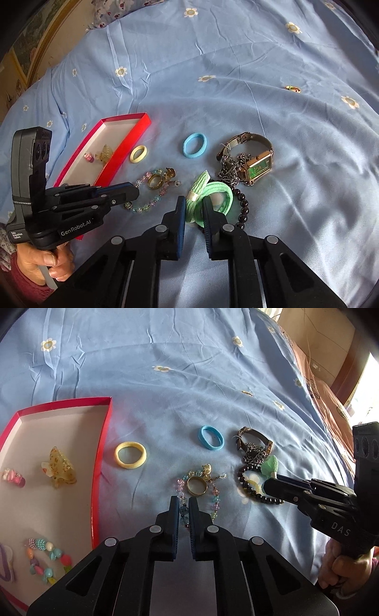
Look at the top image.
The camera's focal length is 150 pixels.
Q: What distance separates the green-faced watch seen at <258, 167> from the camera (inches)? Number only.
A: 5.2
Q: Find which of pixel <102, 58> and pixel <308, 123> lies farther from the camera.
A: pixel <102, 58>
Q: Pixel <102, 58> from the green-faced watch seen at <258, 167>, distance (inches)? Number only.
A: 25.0
